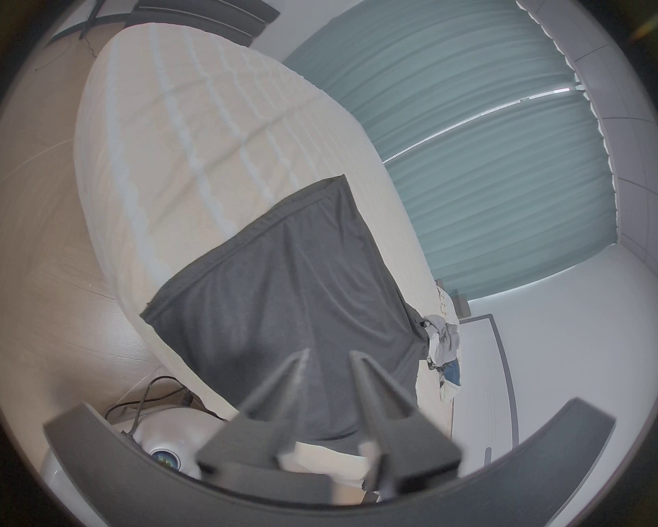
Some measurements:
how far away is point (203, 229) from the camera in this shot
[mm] 142 millimeters
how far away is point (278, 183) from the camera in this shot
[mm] 238 millimeters
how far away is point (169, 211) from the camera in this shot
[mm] 119 millimeters
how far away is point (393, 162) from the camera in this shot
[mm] 1426 millimeters
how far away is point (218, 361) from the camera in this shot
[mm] 123 millimeters
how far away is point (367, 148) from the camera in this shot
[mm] 874 millimeters
